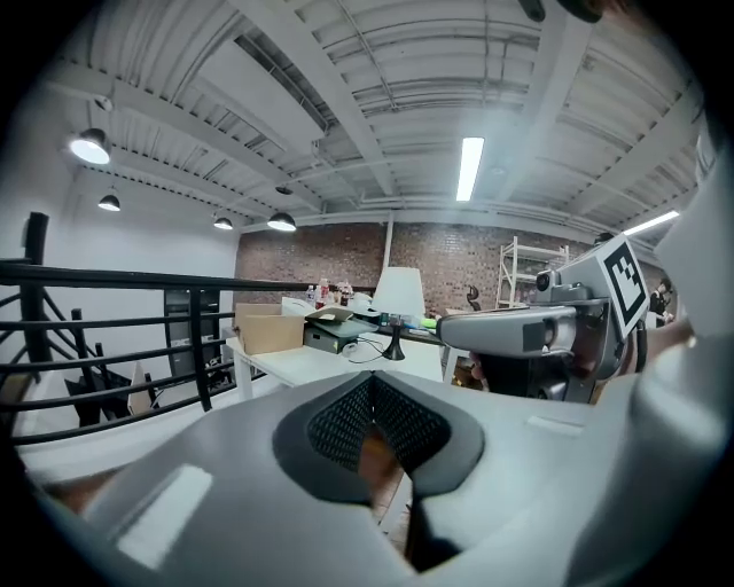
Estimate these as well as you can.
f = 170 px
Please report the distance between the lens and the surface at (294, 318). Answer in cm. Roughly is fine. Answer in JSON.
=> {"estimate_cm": 62}
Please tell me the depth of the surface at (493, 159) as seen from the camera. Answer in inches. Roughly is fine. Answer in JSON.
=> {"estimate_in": 67}
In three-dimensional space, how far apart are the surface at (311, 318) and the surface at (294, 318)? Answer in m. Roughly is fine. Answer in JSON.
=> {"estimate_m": 0.09}
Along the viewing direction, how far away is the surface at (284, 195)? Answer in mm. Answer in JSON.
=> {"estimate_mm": 3682}
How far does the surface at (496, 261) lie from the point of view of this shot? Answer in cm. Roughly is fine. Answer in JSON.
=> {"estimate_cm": 266}
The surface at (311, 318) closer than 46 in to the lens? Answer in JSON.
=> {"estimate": true}
